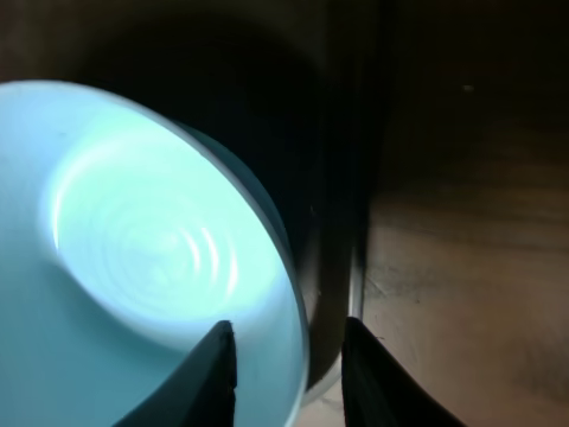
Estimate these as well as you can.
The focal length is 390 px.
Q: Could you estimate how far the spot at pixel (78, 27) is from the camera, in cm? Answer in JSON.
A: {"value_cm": 12.5}
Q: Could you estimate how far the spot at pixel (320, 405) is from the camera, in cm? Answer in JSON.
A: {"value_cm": 15.4}
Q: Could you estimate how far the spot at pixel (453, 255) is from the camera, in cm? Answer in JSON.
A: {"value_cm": 12.8}
